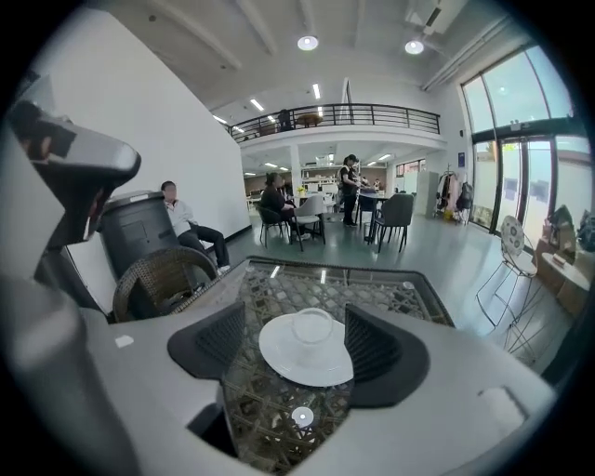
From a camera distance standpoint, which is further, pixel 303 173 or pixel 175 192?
pixel 303 173

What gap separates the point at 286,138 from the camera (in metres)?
3.65

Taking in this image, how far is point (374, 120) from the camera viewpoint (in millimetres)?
3138

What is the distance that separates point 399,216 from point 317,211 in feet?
3.25

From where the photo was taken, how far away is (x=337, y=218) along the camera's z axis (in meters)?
3.58

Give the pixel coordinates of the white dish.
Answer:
[306, 358]

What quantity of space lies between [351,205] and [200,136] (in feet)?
9.97

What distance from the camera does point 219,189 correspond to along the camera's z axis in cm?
221.5

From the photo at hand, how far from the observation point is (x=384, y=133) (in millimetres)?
3076

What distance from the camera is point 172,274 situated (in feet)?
1.99

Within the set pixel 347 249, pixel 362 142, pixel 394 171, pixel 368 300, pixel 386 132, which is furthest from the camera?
pixel 394 171

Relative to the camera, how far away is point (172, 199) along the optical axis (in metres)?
1.25

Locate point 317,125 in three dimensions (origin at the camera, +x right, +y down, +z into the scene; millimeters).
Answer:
(652, -3462, 3666)

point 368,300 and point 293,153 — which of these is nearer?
point 368,300

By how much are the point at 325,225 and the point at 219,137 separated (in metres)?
2.80

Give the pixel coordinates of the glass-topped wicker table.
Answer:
(372, 293)

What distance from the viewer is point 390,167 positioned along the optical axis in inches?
217.20

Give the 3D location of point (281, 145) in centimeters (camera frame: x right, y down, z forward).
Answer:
(-46.1, -276.0, 376.6)

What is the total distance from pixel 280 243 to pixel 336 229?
3.982ft

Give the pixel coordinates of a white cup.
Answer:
[311, 326]
